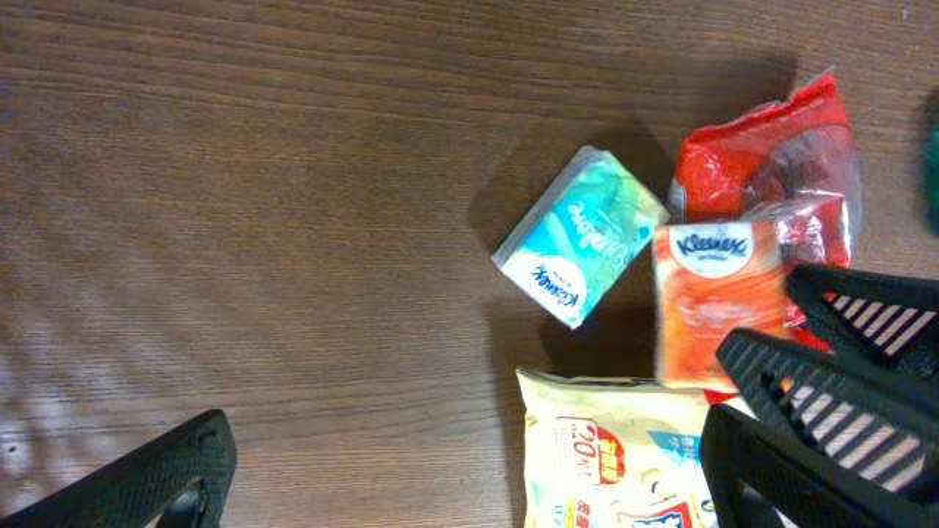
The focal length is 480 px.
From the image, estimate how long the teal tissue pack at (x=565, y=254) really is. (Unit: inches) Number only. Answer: 3
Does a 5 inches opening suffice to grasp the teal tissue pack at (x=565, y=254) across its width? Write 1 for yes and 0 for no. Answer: 1
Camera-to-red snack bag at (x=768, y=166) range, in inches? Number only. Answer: 8
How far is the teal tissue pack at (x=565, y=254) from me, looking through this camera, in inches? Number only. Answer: 9
